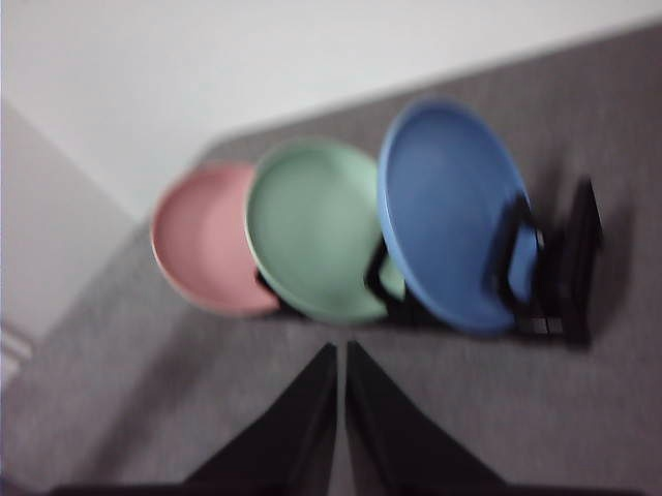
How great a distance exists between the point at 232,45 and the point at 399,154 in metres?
0.588

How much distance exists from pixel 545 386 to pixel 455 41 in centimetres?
56.8

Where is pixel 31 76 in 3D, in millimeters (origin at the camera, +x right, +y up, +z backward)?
(-638, 353, -968)

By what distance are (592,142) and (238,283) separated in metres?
0.403

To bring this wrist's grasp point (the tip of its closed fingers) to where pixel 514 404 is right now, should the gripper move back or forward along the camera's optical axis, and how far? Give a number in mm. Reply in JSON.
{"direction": "forward", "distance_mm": 236}

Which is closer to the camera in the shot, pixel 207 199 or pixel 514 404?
pixel 514 404

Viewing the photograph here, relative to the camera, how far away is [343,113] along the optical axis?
0.839m

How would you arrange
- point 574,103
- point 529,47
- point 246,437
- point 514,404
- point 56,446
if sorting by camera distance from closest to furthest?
point 246,437 → point 514,404 → point 574,103 → point 56,446 → point 529,47

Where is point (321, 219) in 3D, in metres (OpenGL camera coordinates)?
(-0.019, 0.028, -0.482)

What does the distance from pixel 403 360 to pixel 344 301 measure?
0.077 m

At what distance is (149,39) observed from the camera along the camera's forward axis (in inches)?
33.56

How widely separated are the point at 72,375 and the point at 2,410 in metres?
0.148

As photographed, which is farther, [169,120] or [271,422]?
[169,120]

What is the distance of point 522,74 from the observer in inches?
25.20

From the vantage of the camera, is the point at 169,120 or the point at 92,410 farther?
the point at 169,120

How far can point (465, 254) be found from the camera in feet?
1.297

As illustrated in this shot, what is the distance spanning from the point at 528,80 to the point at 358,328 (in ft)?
1.348

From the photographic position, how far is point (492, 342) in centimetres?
40.2

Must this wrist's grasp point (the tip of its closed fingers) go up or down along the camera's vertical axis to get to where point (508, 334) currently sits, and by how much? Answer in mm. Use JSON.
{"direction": "down", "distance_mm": 45}

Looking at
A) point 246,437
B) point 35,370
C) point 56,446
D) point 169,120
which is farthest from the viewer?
point 169,120

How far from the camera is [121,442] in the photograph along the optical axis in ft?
1.779

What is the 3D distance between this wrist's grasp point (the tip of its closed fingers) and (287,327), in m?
0.424

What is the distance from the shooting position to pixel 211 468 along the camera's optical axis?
0.071 metres

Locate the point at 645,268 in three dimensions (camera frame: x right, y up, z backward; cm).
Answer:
(24.9, -1.8, -38.0)

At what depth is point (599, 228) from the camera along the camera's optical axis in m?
0.407

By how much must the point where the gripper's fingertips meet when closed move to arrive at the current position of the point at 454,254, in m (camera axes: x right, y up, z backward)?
(0.095, 0.023, -0.264)

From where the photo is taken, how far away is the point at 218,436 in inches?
18.81
